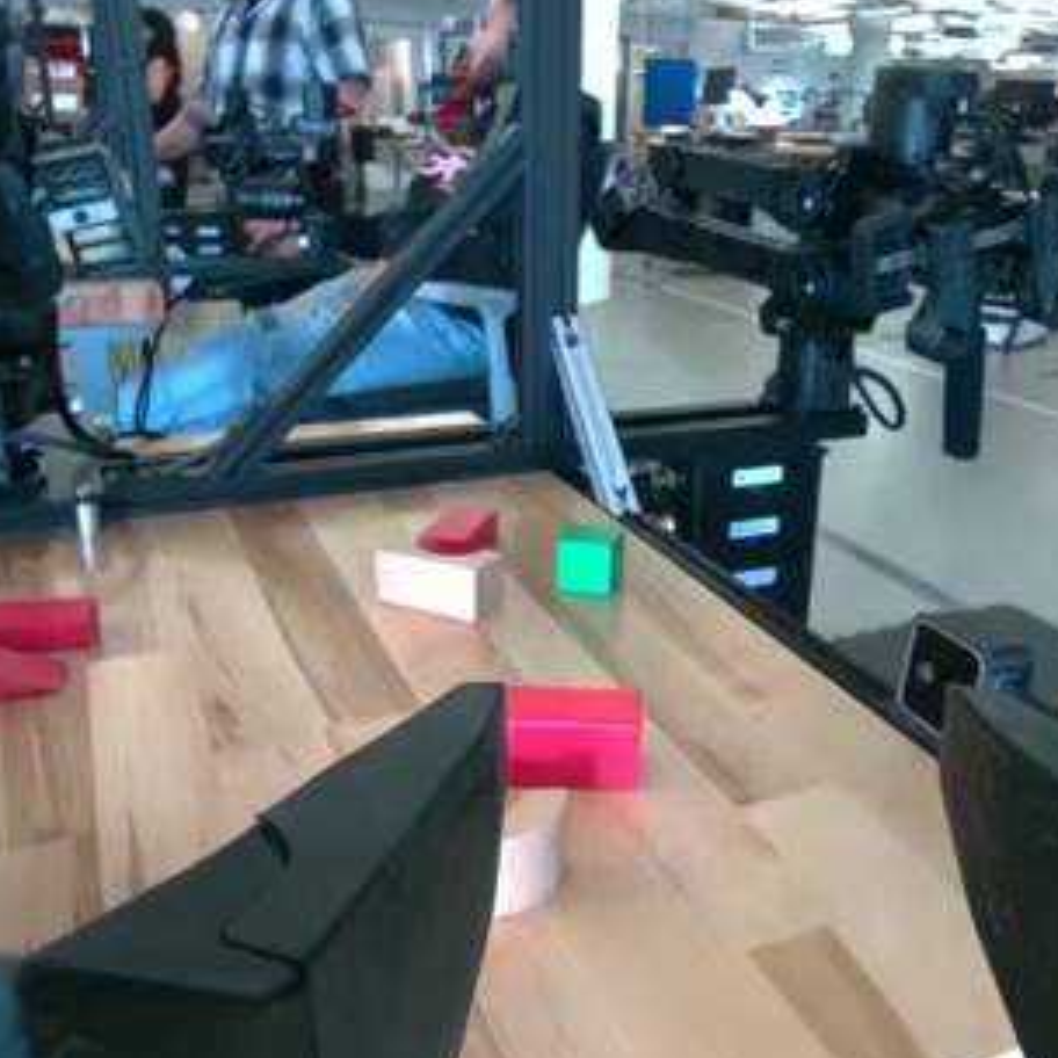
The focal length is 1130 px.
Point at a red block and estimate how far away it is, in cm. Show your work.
Pixel: (575, 725)
Edges: (575, 690), (575, 788)
Size in the image = 788 - 690 = 98 px
Physical size ≈ 3.8 cm
Distance from the camera = focal length × physical size / size in the image = 1130 × 3.8 / 98 = 43.8 cm
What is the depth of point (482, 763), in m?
0.09
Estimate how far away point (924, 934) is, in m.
0.37
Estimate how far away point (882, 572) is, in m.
2.64
